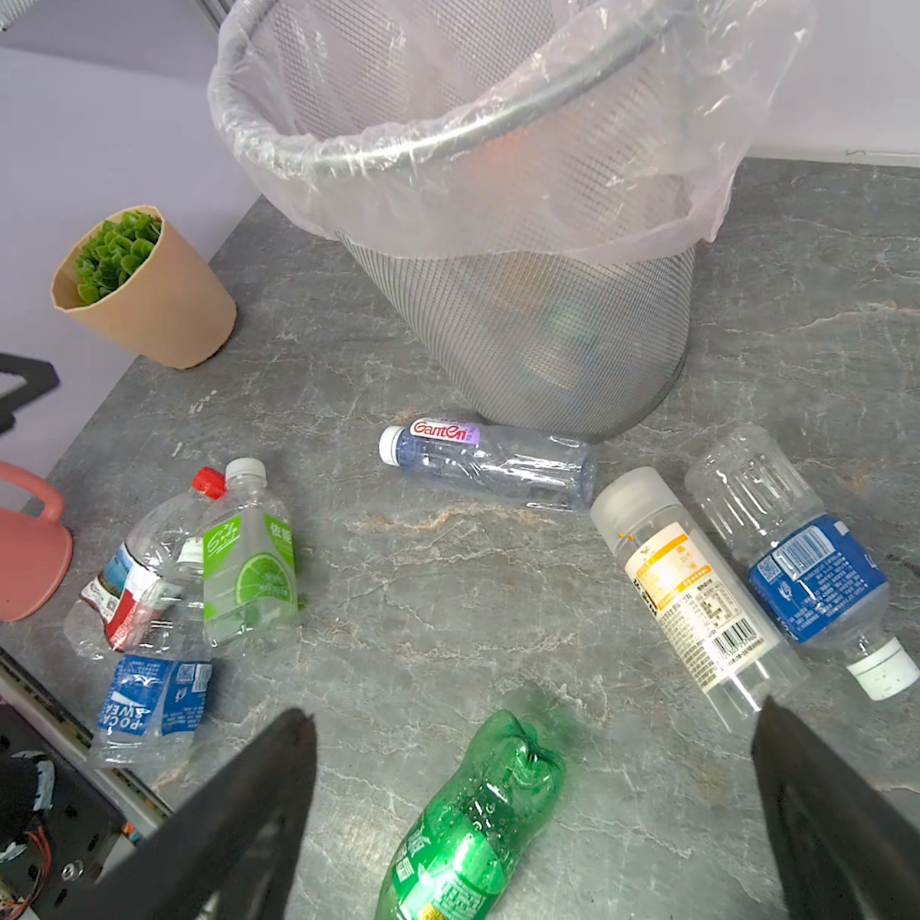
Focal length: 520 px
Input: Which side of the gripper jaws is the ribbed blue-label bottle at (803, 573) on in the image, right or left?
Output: right
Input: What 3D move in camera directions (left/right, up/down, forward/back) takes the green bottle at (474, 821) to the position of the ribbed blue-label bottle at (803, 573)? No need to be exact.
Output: 19 cm to the right, then 13 cm up, then 0 cm forward
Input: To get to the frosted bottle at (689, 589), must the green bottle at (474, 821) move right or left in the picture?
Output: right
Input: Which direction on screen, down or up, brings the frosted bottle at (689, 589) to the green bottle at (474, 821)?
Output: down
